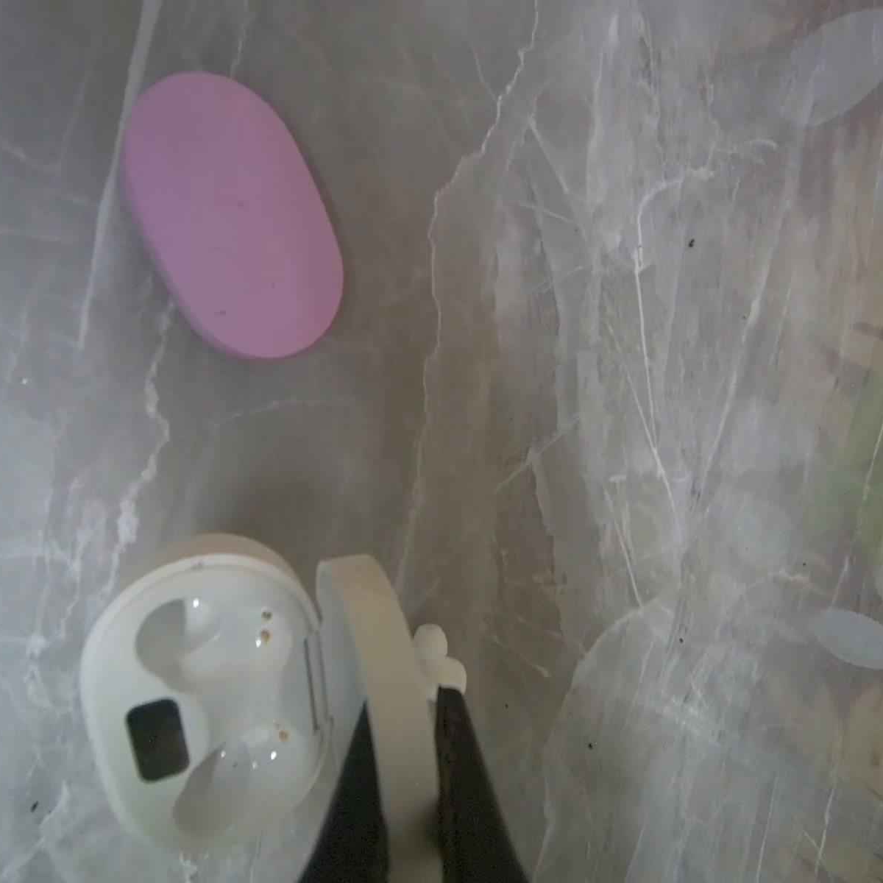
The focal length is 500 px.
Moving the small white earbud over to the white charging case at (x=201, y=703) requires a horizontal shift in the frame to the left.
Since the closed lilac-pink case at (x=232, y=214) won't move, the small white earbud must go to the left in the image to meet it.
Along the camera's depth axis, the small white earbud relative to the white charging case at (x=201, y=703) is farther.
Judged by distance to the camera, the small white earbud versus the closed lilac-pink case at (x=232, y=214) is farther.
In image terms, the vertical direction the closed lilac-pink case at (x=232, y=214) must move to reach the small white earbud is down.
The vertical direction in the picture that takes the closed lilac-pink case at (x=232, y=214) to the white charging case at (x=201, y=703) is down.
